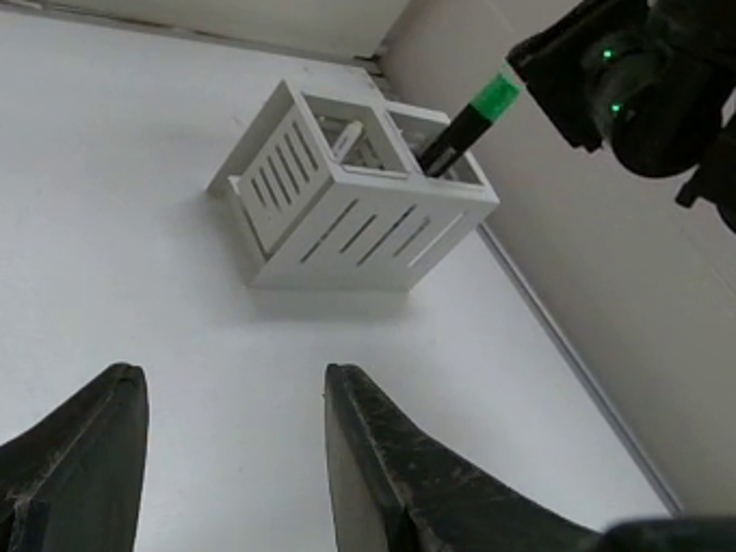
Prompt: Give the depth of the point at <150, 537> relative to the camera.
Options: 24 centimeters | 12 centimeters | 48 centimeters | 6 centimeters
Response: 48 centimeters

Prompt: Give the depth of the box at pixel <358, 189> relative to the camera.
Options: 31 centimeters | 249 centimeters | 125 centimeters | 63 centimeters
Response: 63 centimeters

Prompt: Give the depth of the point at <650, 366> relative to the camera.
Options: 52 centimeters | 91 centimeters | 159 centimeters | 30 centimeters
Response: 91 centimeters

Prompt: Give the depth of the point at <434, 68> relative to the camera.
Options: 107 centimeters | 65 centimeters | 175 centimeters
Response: 107 centimeters

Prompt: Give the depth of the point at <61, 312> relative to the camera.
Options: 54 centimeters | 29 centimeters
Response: 54 centimeters

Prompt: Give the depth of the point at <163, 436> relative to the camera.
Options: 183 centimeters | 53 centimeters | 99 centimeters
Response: 53 centimeters

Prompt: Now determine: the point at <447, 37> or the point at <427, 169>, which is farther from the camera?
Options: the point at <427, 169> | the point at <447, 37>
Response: the point at <447, 37>

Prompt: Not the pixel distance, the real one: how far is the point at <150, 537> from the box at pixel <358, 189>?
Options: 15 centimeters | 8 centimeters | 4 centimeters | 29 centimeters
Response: 29 centimeters

